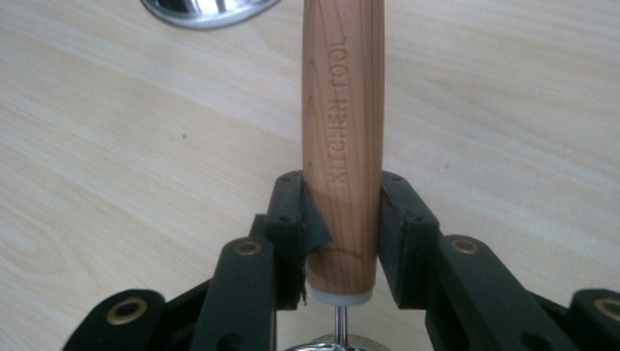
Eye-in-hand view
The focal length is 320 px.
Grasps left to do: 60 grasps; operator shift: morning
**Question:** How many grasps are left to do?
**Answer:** There are 60 grasps left to do.

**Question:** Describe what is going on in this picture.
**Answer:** A black gripper is holding a brown, wood-look handle marked "KITCHEN TOOL" between its two fingers. The handle is above a pale wood-grain surface, with a thin shiny rod coming out of its lower end. Part of a shiny, rounded object shows at the top edge.

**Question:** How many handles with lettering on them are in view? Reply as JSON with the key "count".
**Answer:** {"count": 1}

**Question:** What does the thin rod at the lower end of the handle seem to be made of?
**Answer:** Shiny metal

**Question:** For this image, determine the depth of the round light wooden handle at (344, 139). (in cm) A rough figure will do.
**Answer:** Roughly 9 cm

